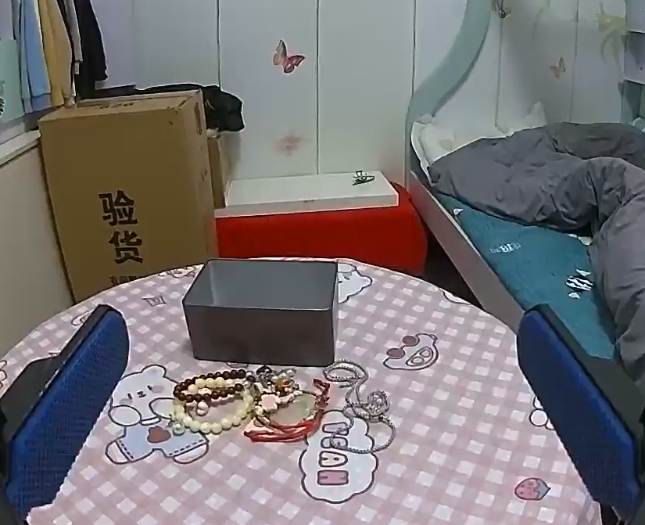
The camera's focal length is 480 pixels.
Note to self: check how much farther the surface at [526, 1] is from the camera than the surface at [553, 272]. A rough figure will do. Reply in plain English. Answer: The surface at [526, 1] is 59 centimeters farther back.
The surface at [455, 430] and the surface at [16, 276]: which of them is farther from the lens? Reply in plain English. Answer: That would be the surface at [16, 276].
How much distance separates the camera from the surface at [357, 42]? A rough figure will do. Reply in plain English. Answer: It's about 177 centimeters away.
Of the surface at [638, 154] and the surface at [429, 332], which has the smaller depth? Reply in plain English. Answer: The surface at [429, 332] is in front.
Judging from the image, how far is the surface at [638, 154] from the surface at [553, 272]? A rough figure will do. Reply in plain English. Answer: Close to 69 centimeters.
How long would a straight line from the surface at [429, 332] to the surface at [455, 430] be? A rough figure will do. Reply in plain English. Answer: approx 14 centimeters
